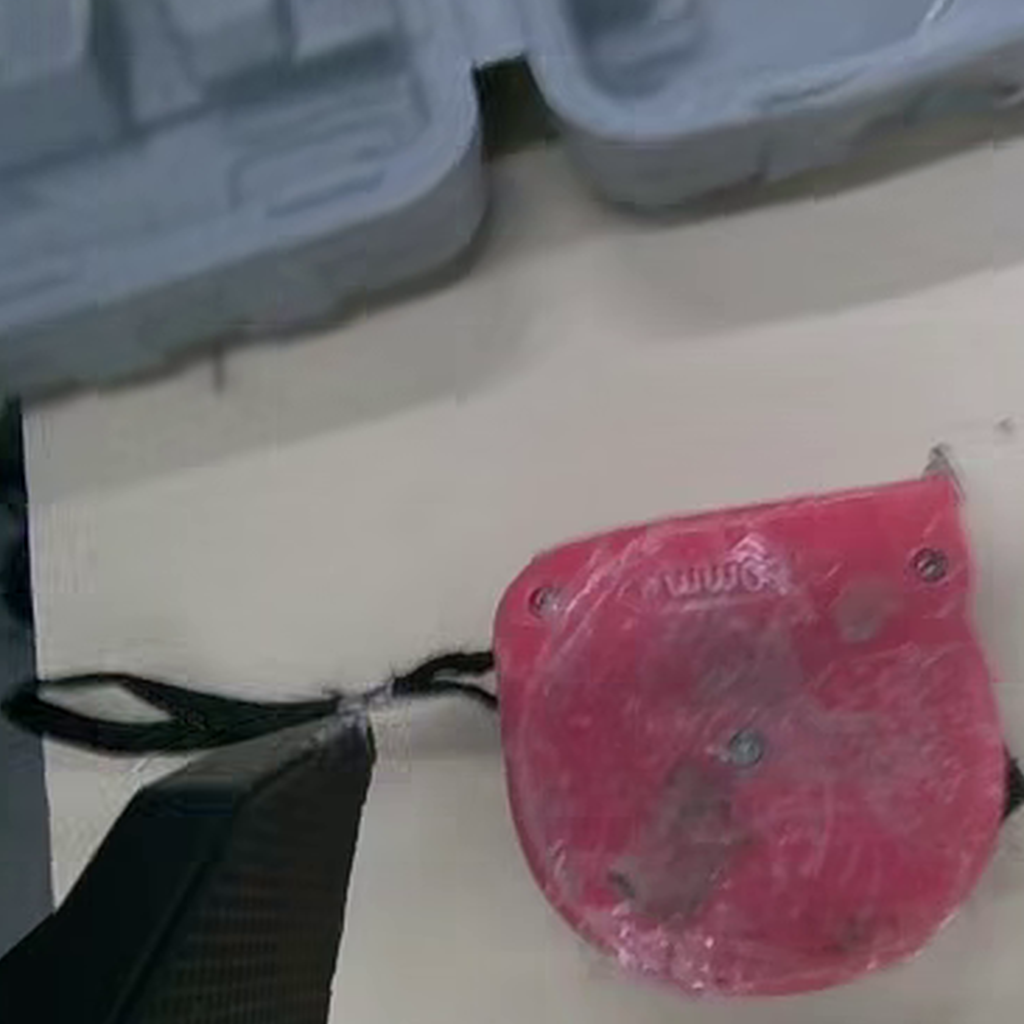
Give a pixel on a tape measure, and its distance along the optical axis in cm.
(762, 726), 12.1 centimeters
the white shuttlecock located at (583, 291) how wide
no white shuttlecock in this image
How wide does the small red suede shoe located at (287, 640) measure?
not visible
